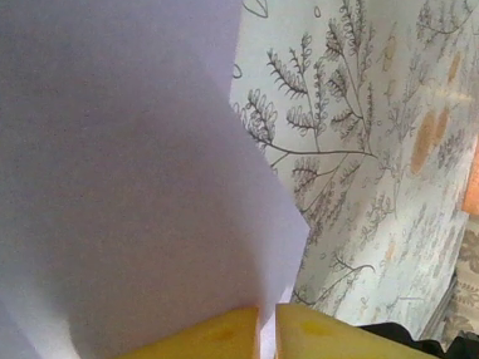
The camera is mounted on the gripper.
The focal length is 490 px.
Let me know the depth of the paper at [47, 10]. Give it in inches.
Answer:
2.6
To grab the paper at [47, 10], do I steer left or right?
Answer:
left
